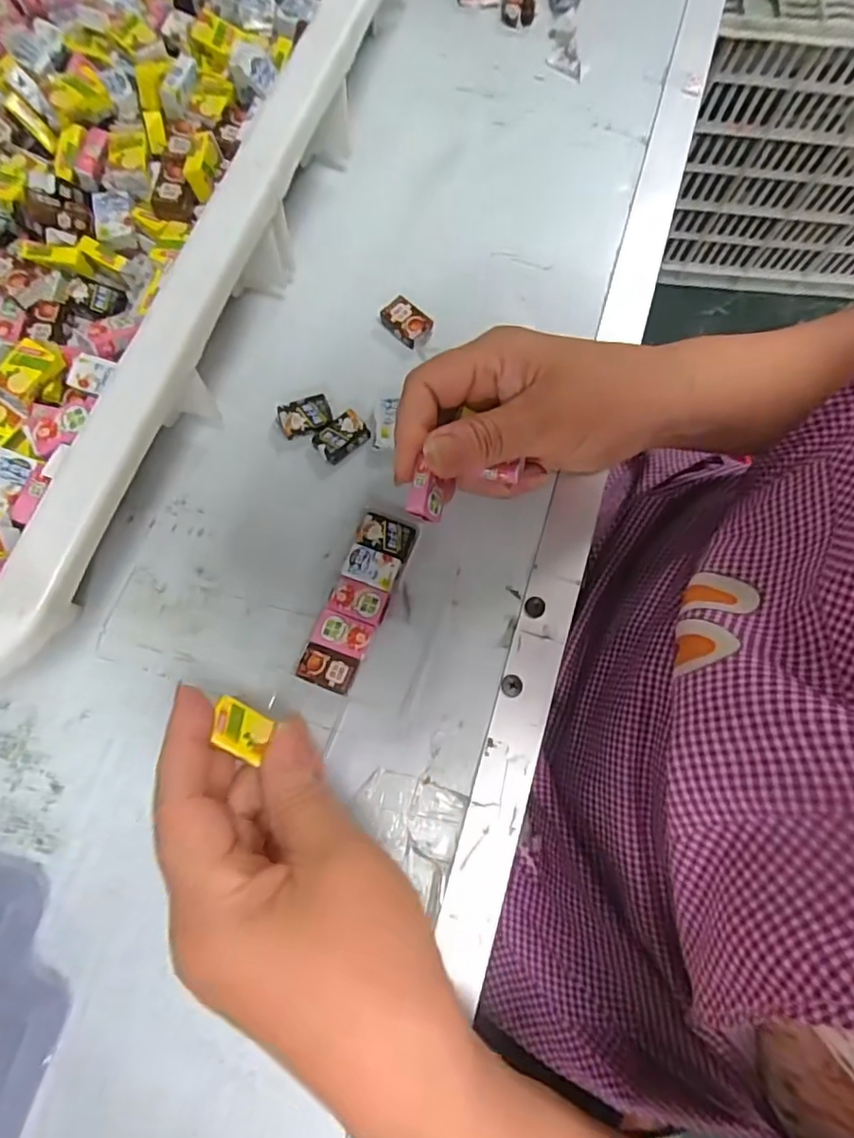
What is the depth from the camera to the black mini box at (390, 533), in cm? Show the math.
Edge pixels: (359, 524), (413, 545)
Actual size across the view ≈ 2.8 cm
Size in the image = √((413 - 359)² + (545 - 524)²) = 58 px
Focal length ≈ 580 px
Distance = focal length × actual size / size in the image = 580 × 2.8 / 58 = 28.0 cm
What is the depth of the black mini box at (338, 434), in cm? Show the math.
Edge pixels: (320, 453), (363, 420)
Actual size across the view ≈ 2.7 cm
Size in the image = √((363 - 320)² + (453 - 420)²) = 54 px
Distance = focal length × actual size / size in the image = 580 × 2.7 / 54 = 29.0 cm
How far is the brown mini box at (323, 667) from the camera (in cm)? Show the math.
Edge pixels: (299, 659), (354, 680)
Actual size across the view ≈ 2.6 cm
Size in the image = √((354 - 299)² + (680 - 659)²) = 59 px
Distance = focal length × actual size / size in the image = 580 × 2.6 / 59 = 25.6 cm
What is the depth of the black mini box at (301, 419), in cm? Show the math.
Edge pixels: (278, 426), (330, 409)
Actual size across the view ≈ 2.8 cm
Size in the image = √((330 - 278)² + (426 - 409)²) = 55 px
Distance = focal length × actual size / size in the image = 580 × 2.8 / 55 = 29.5 cm
